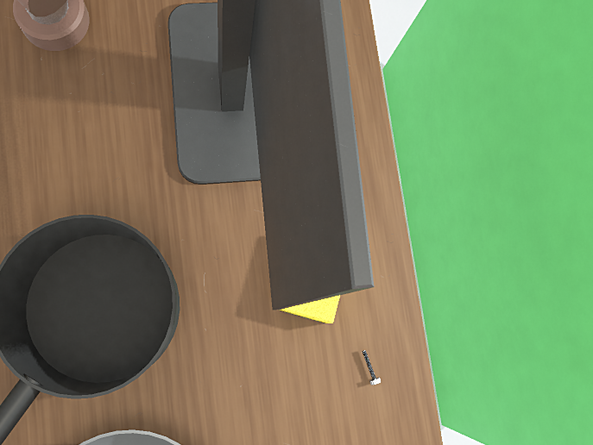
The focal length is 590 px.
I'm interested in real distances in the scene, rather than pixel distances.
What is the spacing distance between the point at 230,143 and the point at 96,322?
24.6 centimetres

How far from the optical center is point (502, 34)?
3.301 feet

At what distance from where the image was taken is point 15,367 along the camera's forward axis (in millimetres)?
528

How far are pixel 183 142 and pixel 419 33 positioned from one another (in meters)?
0.876

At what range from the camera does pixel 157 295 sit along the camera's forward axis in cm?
63.7

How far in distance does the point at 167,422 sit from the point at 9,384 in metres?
0.169

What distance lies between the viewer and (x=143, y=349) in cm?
62.6

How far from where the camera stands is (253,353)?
0.644m

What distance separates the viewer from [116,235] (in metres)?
0.643

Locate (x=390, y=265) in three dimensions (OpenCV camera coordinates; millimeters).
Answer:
(108, 49, 681)

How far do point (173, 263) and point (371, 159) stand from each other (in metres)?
0.261

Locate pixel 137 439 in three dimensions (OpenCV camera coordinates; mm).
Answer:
(-160, 219, 586)

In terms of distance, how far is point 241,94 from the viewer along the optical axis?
63.1 centimetres

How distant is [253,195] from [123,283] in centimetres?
17.5

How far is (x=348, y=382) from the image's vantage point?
65.2 cm

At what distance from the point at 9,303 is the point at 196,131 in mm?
268

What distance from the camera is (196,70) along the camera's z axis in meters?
0.681

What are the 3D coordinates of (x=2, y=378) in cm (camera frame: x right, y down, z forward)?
(-30.9, 16.3, 60.6)
